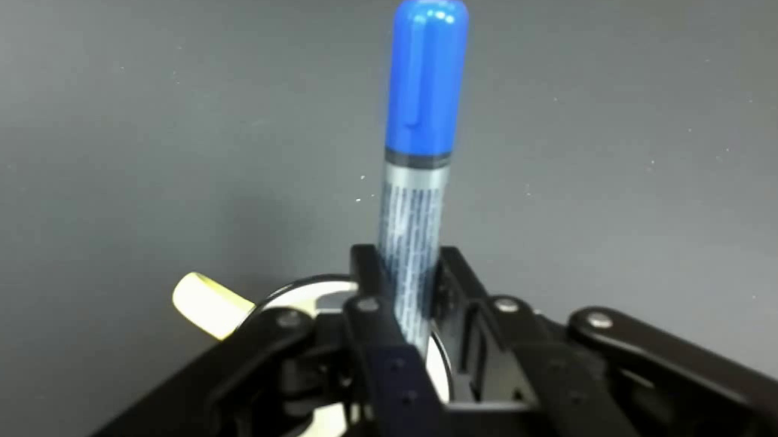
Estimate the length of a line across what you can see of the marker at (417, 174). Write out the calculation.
True size ~ 1.6 cm
Endpoints: (385, 172), (447, 177)
Apparent size = sqrt((447 - 385)**2 + (177 - 172)**2) = 62 px
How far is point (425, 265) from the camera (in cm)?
15.5
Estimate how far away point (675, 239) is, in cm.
31.7
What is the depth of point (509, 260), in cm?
30.9
